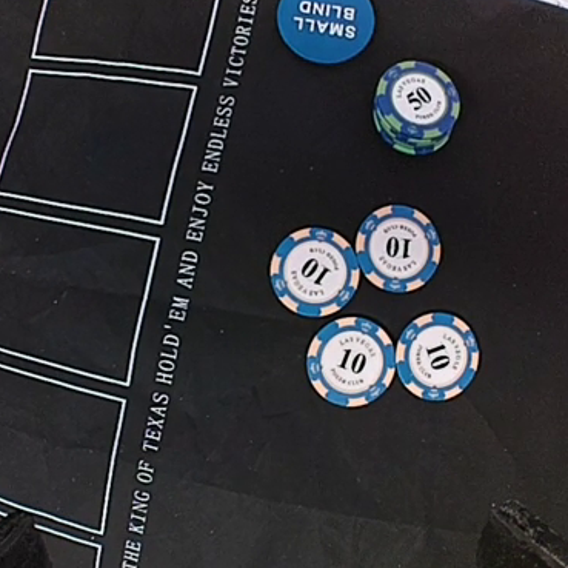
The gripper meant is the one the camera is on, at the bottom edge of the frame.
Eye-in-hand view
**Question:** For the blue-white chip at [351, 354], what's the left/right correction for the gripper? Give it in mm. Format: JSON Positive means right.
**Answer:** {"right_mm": 41}

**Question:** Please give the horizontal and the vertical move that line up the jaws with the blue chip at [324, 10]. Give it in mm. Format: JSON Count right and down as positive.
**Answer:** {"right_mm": 33, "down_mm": -106}

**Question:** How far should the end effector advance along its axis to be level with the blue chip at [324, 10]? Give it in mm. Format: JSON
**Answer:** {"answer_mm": 207}

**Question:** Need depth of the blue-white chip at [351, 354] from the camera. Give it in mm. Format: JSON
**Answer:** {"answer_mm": 228}

